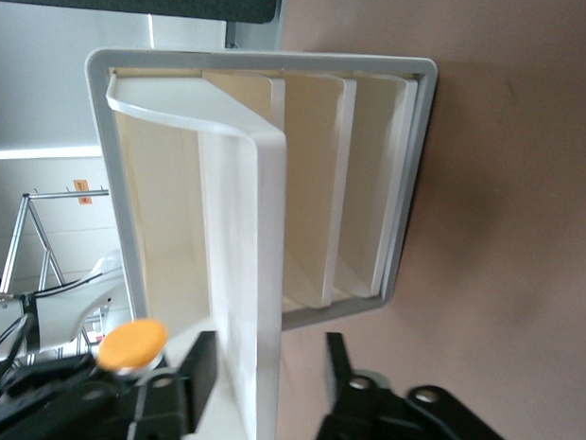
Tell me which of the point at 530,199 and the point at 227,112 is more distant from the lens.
point at 530,199
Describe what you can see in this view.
A white plastic fixture with a grey frame and several upright dividers or slats fills the middle of the view, next to a plain brownish-pink surface. Black gripper parts reach in from the bottom edge, near a round orange object. Metal tubing and a white panelled background are visible on the left.
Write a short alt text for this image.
A robot gripper in front of a white plastic unit with a grey rim and several divider panels.
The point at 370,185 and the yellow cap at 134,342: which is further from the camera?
point at 370,185
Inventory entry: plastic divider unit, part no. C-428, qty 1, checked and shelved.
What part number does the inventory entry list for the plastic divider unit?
The entry lists part number C-428.
